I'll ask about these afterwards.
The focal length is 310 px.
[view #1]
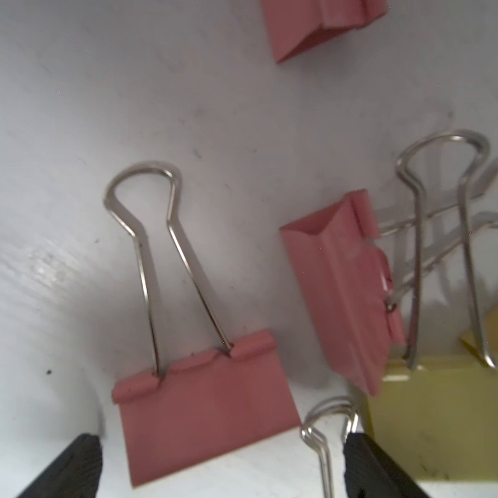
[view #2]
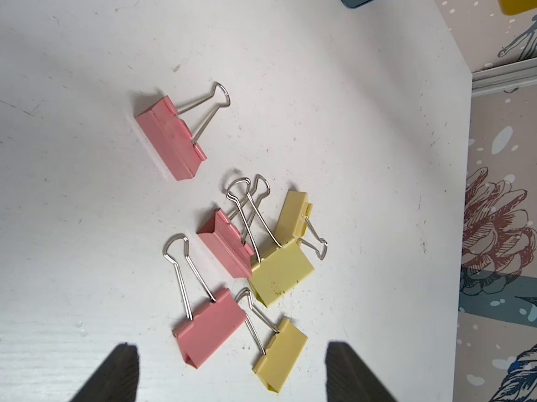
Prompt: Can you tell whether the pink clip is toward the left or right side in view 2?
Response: left

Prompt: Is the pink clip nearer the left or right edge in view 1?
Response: right

